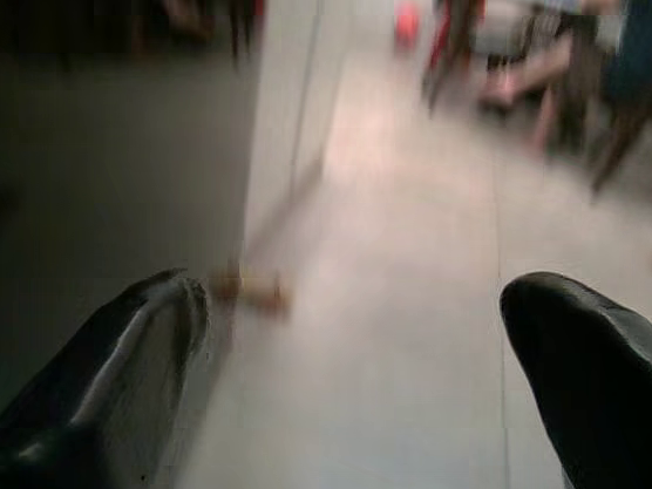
**Question:** I'd like the distance from the camera to the spot at pixel (579, 304). [m] Use a full sentence.
**Answer:** As far as I can tell, the spot at pixel (579, 304) is 0.081 metres from the camera.

**Question:** please estimate depth for the spot at pixel (599, 358)
[m] Use a full sentence.
**Answer:** The spot at pixel (599, 358) lies at roughly 0.073 metres from the camera.

**Question:** What's the depth of the spot at pixel (120, 323) in this frame in m? Use a full sentence.
**Answer:** The camera sees the spot at pixel (120, 323) at a depth of 0.072 metres.

**Question:** Depth reading at the spot at pixel (578, 411) in m? Use a full sentence.
**Answer:** The depth of the spot at pixel (578, 411) is 0.078 metres.

**Question:** For this image, determine the depth of the spot at pixel (583, 292). [m] Use a full sentence.
**Answer:** The camera sees the spot at pixel (583, 292) at a depth of 0.084 metres.

